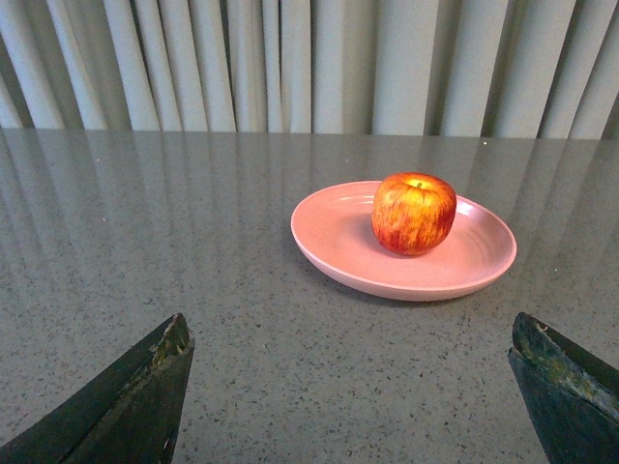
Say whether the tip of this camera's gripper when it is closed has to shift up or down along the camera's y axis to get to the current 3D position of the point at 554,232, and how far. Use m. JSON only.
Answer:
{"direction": "up", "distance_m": 0.027}

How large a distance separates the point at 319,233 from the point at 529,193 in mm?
309

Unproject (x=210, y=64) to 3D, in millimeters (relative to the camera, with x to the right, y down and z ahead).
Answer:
(-167, -293, 648)

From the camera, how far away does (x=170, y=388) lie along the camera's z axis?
86 millimetres

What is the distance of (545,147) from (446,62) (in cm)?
23.0

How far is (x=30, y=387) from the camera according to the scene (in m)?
0.221

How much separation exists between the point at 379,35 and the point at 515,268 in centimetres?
49.4

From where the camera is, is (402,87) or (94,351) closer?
(94,351)

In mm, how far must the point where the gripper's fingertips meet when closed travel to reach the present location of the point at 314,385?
139

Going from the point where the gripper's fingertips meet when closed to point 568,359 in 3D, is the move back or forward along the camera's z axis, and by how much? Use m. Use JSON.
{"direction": "back", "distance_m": 0.023}

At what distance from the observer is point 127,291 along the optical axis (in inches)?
11.75

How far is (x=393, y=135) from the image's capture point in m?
0.709

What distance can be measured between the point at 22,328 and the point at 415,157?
1.773ft

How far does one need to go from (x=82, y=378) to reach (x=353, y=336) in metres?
0.168

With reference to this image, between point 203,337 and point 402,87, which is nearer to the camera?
point 203,337

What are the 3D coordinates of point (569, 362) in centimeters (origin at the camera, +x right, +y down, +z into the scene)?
(5.3, 2.6, 7.8)

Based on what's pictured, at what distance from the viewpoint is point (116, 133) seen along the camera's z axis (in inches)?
26.86

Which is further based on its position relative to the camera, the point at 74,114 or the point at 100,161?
the point at 74,114

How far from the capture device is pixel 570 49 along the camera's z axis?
2.068 ft

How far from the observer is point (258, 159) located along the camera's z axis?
0.580 meters

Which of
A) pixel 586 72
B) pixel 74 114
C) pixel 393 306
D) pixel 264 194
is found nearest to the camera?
pixel 393 306

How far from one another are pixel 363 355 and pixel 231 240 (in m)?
0.180

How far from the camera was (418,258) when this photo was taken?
1.109ft

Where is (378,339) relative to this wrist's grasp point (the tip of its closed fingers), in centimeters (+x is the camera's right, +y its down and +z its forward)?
(3.7, 4.7, 15.6)

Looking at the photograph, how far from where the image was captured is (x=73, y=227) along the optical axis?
38.8 centimetres

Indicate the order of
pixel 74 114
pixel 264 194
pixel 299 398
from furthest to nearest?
pixel 74 114
pixel 264 194
pixel 299 398

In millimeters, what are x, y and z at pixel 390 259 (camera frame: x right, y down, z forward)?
(70, 19, 336)
